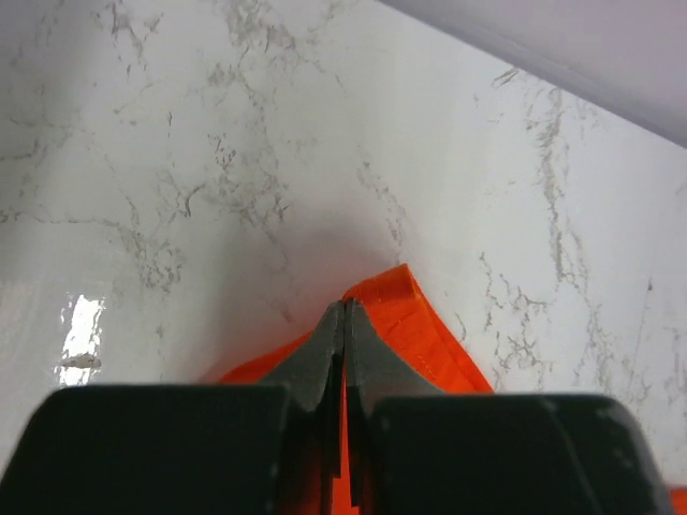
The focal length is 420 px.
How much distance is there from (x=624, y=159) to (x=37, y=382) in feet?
1.006

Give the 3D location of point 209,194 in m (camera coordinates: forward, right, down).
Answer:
(0.164, -0.054, -0.025)

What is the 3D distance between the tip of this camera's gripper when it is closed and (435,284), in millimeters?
69

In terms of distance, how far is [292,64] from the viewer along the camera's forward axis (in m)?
0.172

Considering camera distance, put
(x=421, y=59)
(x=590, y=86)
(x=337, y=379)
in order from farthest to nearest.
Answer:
1. (x=590, y=86)
2. (x=421, y=59)
3. (x=337, y=379)

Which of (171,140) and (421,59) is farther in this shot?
(421,59)

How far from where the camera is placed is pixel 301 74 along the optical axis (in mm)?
174

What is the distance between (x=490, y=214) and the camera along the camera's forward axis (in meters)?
0.212

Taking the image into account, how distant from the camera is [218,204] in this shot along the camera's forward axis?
165 millimetres

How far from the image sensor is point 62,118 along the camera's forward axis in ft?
0.475

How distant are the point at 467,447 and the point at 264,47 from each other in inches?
6.85

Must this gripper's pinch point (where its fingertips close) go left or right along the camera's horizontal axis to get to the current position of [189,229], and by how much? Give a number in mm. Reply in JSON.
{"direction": "left", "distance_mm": 60}

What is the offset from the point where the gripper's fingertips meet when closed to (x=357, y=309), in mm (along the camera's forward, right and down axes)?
(-16, 4, -3)

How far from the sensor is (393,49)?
18.8 centimetres

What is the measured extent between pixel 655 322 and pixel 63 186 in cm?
32.3

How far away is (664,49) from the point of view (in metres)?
0.191

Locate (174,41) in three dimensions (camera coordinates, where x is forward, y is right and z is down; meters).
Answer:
(0.156, -0.066, -0.082)

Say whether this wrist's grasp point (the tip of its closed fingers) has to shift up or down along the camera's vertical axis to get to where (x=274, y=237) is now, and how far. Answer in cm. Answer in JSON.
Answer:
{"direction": "up", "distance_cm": 2.8}

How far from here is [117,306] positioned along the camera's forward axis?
15.4 centimetres

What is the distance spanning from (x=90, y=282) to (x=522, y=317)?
20.1cm

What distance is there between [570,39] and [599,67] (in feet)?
0.098

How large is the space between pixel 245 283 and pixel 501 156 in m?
0.141

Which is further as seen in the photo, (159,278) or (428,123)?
(428,123)

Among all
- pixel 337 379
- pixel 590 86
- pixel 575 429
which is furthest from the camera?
pixel 590 86

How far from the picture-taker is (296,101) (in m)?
0.174

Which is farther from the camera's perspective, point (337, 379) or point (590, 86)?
point (590, 86)

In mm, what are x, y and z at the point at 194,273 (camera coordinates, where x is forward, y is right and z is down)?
(164, -60, 5)
